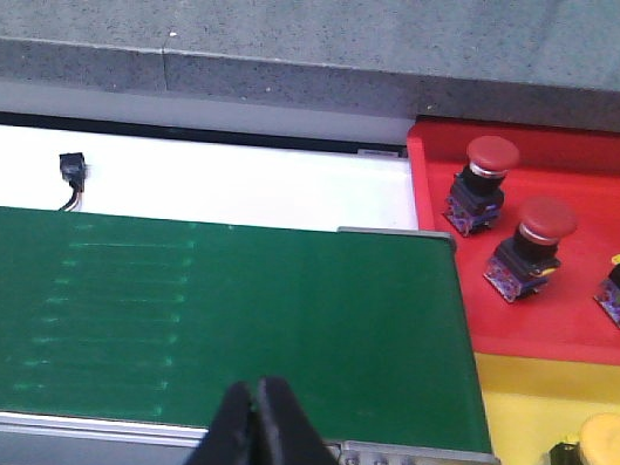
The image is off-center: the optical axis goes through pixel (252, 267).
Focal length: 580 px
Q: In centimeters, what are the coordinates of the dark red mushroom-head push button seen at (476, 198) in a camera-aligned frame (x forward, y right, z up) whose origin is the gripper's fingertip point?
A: 33.7, 17.2, 8.6
